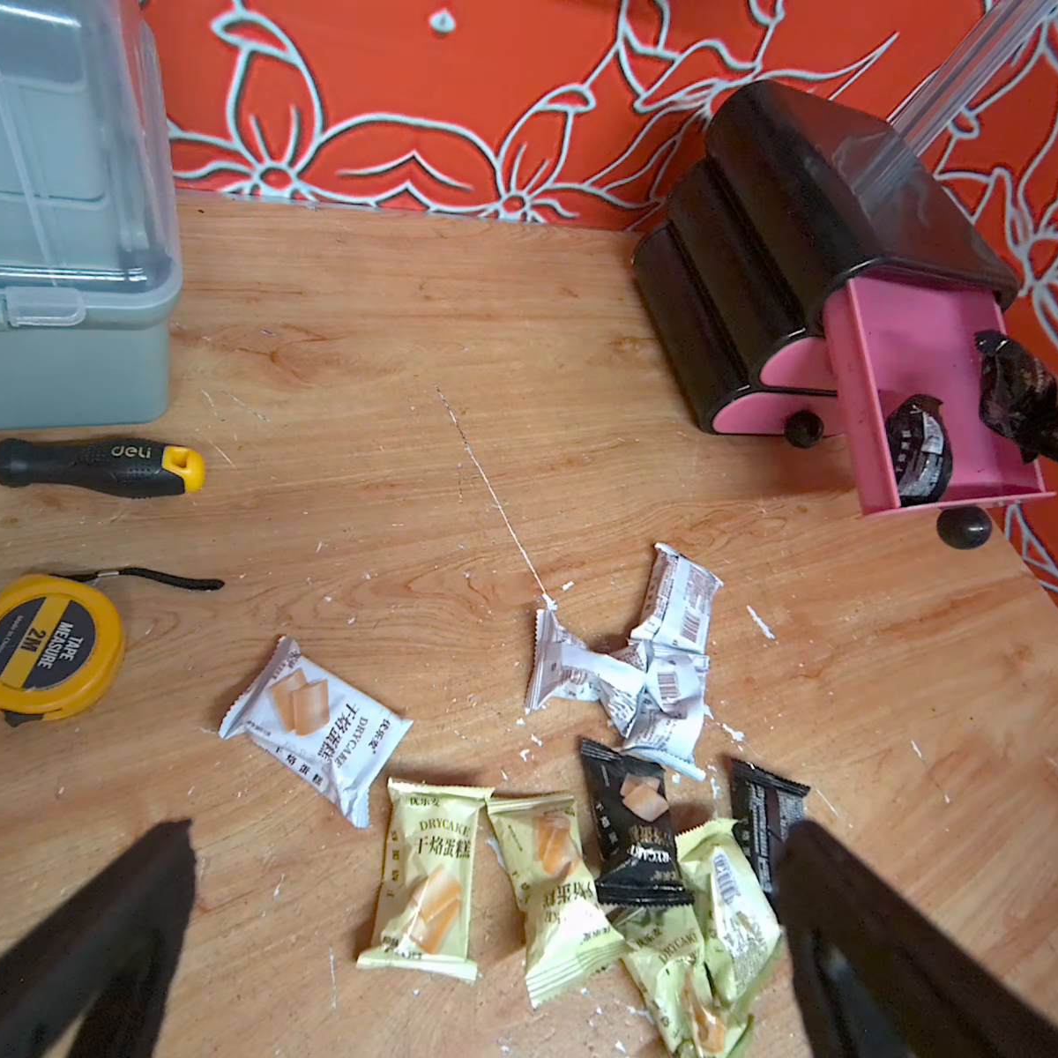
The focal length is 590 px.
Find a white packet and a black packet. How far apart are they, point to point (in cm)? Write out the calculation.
White packet: pixel (320, 725), depth ≈ 29.5 cm
Black packet: pixel (637, 843), depth ≈ 29.6 cm
Offset across the image ≈ 16.8 cm
Depth offset = 29.6 - 29.5 = 0.1 cm
Straight-line distance = √(offset across the image² + depth offset²) = √(16.8² + 0.1²) = 16.8 cm
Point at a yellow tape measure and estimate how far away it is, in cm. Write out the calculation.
Location: (38, 663)
Edge pixels: (24, 577), (114, 676)
Size in pixels = √((114 - 24)² + (676 - 577)²) = 134 px
Actual size ≈ 6.2 cm
Distance from the camera = focal length × actual size / size in pixels = 590 × 6.2 / 134 = 27.3 cm
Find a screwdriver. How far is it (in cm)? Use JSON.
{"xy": [137, 468], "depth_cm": 32.0}
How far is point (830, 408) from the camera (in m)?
0.520
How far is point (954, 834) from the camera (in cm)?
40.7
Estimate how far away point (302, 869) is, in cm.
27.6
